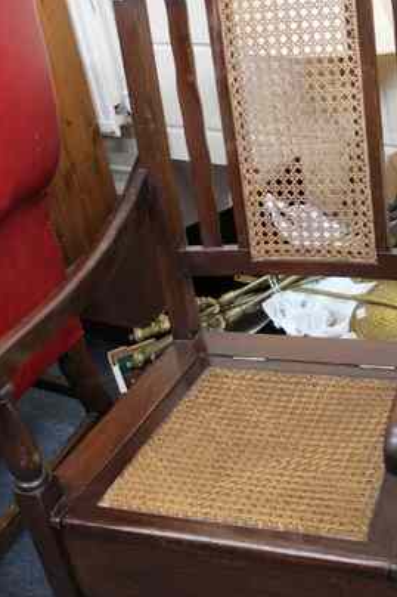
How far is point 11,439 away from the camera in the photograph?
3.51ft

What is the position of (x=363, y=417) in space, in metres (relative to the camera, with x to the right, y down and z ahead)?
(0.22, 0.16, 1.17)

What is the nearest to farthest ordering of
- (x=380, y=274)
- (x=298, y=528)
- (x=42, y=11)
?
(x=298, y=528)
(x=380, y=274)
(x=42, y=11)

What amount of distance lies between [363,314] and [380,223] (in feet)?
1.58

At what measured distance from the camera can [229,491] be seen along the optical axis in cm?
110

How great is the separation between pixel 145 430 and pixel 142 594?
22 centimetres

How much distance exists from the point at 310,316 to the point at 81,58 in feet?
2.83

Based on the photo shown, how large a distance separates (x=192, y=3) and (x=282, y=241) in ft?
2.83

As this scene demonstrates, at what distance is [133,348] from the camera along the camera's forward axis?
1.81 meters

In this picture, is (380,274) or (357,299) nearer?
(380,274)

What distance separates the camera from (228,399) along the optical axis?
1.26m

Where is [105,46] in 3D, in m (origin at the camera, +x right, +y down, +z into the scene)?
(-0.21, -0.58, 2.09)

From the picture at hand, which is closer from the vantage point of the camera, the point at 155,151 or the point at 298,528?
the point at 298,528

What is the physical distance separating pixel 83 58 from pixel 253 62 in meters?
0.98

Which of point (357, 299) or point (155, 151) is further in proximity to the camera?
point (357, 299)

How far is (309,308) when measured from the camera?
1.71 m

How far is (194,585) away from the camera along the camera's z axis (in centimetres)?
107

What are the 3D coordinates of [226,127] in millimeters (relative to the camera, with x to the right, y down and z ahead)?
(39, -236, 1251)

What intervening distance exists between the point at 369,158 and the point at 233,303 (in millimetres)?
692

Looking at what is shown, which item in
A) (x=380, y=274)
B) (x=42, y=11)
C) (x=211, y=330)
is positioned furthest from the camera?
(x=42, y=11)

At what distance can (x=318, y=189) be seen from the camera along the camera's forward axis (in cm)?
124

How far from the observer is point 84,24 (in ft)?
6.76

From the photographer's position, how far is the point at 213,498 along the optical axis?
109 centimetres
